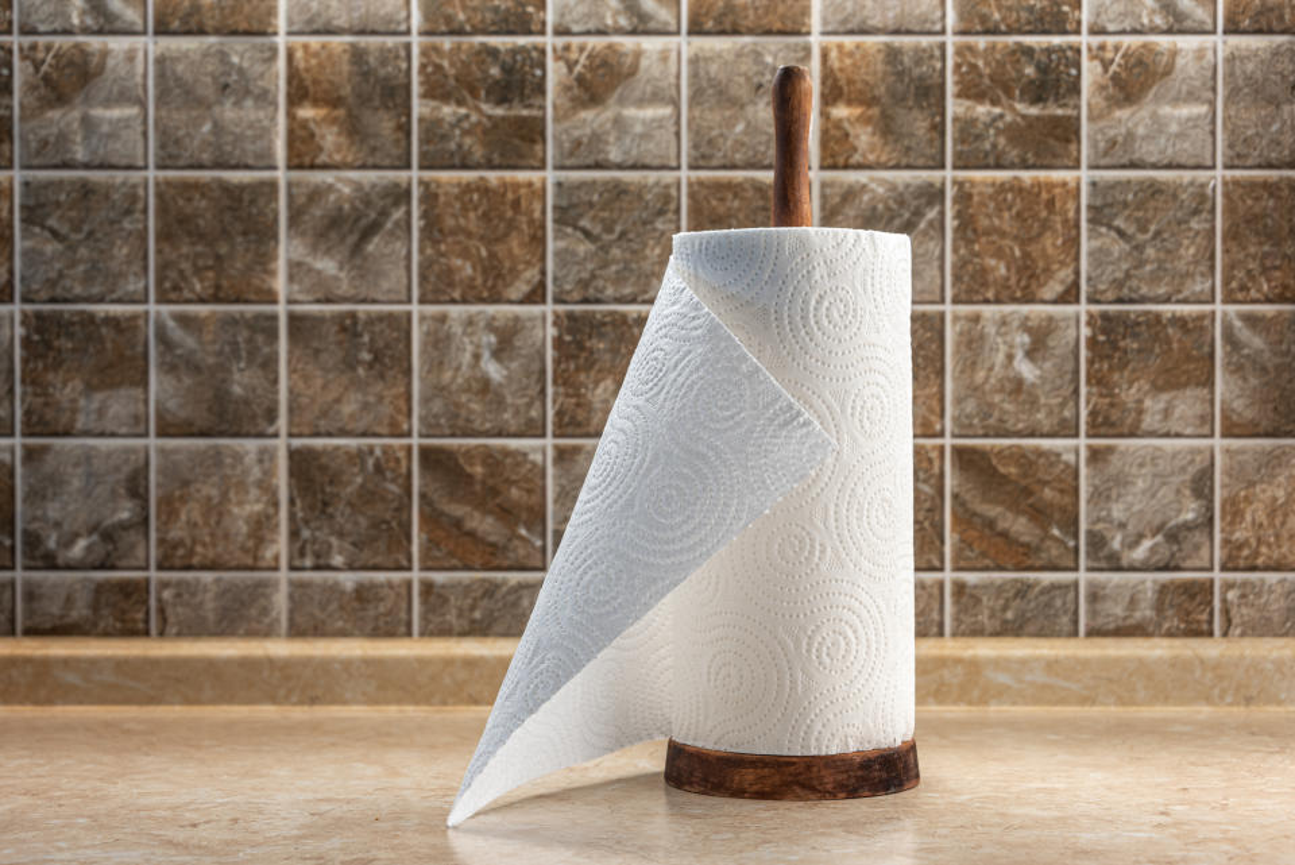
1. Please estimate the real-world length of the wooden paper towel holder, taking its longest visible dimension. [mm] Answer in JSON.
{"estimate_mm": 332}
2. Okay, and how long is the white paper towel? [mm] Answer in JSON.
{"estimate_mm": 318}
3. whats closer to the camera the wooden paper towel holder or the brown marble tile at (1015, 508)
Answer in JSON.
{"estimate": "wooden paper towel holder"}
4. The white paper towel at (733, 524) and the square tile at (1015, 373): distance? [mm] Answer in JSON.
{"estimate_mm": 340}
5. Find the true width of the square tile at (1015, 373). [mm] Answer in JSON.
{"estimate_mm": 90}
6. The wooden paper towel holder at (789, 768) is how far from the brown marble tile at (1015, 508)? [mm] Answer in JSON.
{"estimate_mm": 310}
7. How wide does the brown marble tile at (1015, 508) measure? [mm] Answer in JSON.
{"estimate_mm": 75}
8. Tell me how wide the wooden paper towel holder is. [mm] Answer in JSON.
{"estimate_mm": 111}
